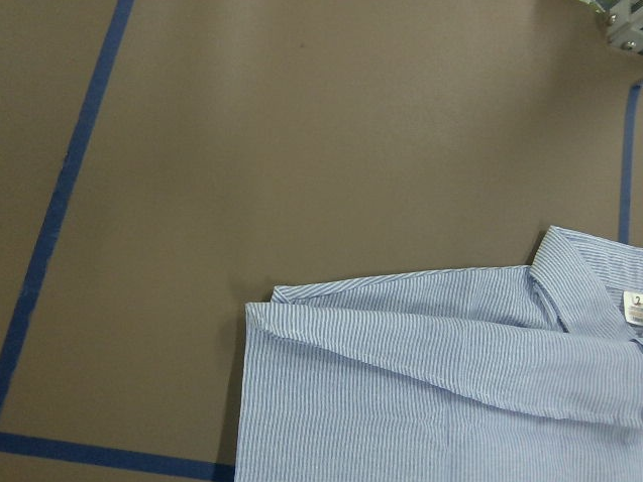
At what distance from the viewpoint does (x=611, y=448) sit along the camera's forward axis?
1.068ft

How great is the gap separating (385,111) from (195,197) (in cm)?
14.7

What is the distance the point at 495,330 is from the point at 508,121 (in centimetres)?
16.2

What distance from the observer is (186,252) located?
0.29 metres

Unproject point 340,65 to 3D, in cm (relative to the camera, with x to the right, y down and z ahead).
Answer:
(1.4, -12.6, 33.6)

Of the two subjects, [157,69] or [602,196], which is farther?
[602,196]

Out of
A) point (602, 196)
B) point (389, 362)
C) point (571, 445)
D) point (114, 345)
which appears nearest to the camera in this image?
point (114, 345)

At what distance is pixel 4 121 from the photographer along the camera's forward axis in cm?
27.6

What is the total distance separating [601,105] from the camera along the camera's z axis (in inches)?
15.18

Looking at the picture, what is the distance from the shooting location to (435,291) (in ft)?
1.06

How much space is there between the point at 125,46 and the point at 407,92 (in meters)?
0.19

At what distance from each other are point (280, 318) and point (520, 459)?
0.614 feet

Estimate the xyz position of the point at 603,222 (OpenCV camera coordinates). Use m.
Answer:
(0.219, -0.015, 0.364)

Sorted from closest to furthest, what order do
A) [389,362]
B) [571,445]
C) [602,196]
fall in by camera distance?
[389,362]
[571,445]
[602,196]

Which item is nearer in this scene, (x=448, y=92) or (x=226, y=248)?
(x=226, y=248)

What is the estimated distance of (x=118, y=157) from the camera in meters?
0.29

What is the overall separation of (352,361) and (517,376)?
11.3 centimetres

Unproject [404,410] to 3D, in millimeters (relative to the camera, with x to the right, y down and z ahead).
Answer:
(53, 109, 299)

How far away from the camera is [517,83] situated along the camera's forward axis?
14.56 inches

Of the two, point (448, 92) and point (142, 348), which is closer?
point (142, 348)

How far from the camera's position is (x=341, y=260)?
30.9 centimetres

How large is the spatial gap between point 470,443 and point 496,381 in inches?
1.69

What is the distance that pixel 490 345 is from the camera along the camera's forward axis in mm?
308
